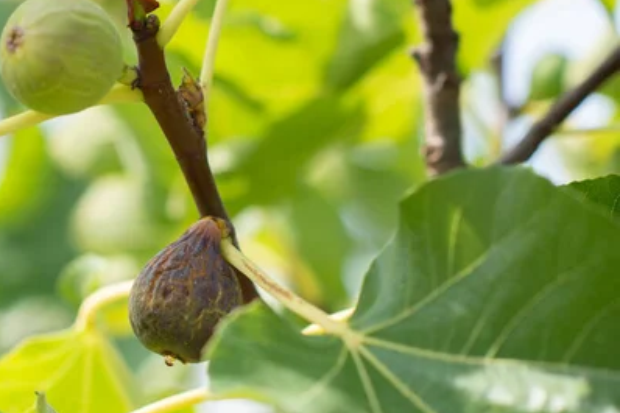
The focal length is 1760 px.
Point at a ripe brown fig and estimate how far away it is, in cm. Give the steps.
Pixel: (184, 293)
Edge pixels: (158, 352), (218, 218)
Apparent size = sqrt((218 - 158)^2 + (352 - 218)^2) = 147 px
Actual size: about 4.3 cm
Distance from the camera = focal length * actual size / apparent size = 1760 * 4.3 / 147 = 51.5 cm
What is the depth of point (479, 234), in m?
0.489
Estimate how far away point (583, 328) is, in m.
0.476
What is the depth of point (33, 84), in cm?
50.3
